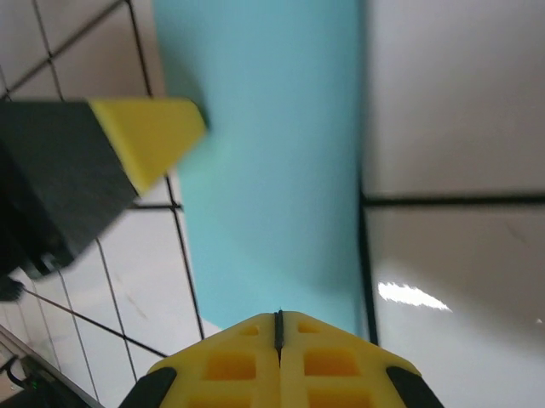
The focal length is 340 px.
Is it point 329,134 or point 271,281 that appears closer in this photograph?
point 329,134

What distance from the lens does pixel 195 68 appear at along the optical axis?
0.137 meters

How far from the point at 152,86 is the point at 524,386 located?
177mm

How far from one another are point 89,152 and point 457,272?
119 millimetres

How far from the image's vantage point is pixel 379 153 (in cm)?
10.0

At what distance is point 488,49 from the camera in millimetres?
78

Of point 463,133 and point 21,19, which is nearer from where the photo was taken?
point 463,133

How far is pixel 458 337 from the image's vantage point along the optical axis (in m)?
0.098

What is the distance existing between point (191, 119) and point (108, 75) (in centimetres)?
7.8

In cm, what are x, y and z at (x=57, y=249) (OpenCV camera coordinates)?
(-7.8, 1.5, 12.2)

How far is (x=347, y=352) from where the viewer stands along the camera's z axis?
69mm

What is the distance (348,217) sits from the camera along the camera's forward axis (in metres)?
0.111

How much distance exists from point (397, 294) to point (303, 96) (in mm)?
71

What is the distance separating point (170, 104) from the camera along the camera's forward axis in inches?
4.99

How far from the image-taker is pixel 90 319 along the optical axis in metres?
0.288

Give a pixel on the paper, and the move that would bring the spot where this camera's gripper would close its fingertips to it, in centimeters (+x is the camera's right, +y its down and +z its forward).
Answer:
[272, 153], offset (-0.2, -5.4, 3.1)

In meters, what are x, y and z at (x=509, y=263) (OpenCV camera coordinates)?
(0.061, 0.015, 0.086)

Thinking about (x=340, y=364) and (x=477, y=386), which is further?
(x=477, y=386)
